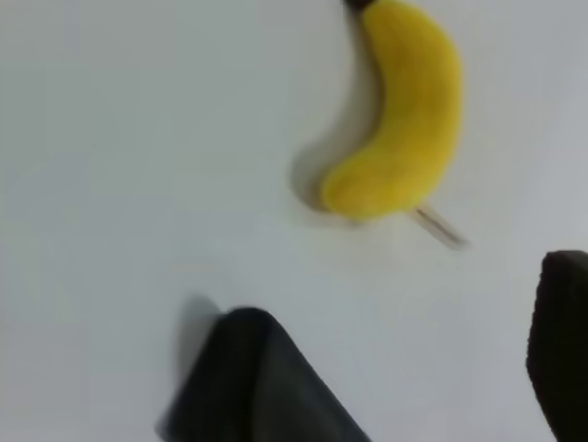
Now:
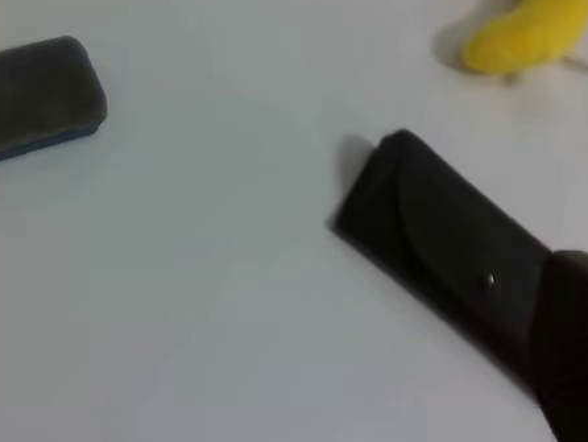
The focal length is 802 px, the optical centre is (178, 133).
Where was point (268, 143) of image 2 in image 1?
[100, 313]
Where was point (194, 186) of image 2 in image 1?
out of view
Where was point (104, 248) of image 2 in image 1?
out of view
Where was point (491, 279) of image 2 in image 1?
out of view
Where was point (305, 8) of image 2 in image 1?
[165, 114]
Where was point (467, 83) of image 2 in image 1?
[318, 224]
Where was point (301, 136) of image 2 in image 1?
[140, 301]
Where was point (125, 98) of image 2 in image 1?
out of view
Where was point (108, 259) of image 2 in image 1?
out of view
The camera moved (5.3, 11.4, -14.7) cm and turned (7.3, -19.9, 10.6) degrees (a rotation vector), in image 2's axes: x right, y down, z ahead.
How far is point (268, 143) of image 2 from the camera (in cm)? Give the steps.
In image 1: (100, 313)
Lens distortion: small
With the camera's turn undone = (100, 313) rotated by (-7.3, 19.9, -10.6) degrees = (432, 418)
Shift in y = 418 − 143 = 275 px
Pixels from centre = 418 − 133 = 285 px
Depth = (focal length × move down − pixels from centre × move ahead) ÷ shift = (802 × 11.4 − 285 × (-14.7)) ÷ 275 = (9142.8 − (-4189.5)) ÷ 275 = 13332.3 ÷ 275 = 48.5 cm
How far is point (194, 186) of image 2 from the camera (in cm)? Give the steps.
In image 1: out of view, so can't triangulate
Depth ≈ 45.5 cm
